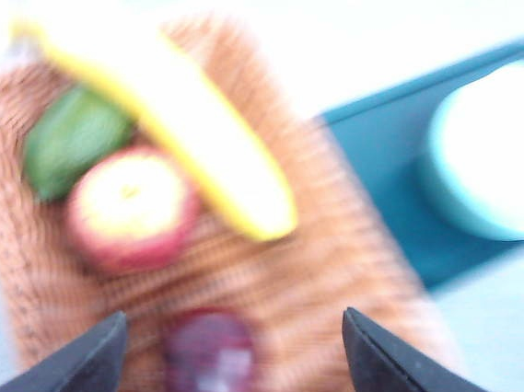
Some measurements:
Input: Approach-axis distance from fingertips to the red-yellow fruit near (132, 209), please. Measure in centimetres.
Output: The remaining forward travel before the fingers are even with the red-yellow fruit near (132, 209) is 11 cm.
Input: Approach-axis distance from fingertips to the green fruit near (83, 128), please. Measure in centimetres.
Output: The remaining forward travel before the fingers are even with the green fruit near (83, 128) is 16 cm.
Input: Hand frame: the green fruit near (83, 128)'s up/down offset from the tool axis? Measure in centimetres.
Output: Looking through the wrist camera, the vertical separation between the gripper's forward line and the green fruit near (83, 128) is 3 cm up.
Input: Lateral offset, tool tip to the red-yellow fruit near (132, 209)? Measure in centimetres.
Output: The TCP must translate sideways to align with the red-yellow fruit near (132, 209), by 6 cm left.
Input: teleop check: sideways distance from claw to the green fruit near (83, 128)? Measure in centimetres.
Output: The TCP must translate sideways to align with the green fruit near (83, 128), by 10 cm left.
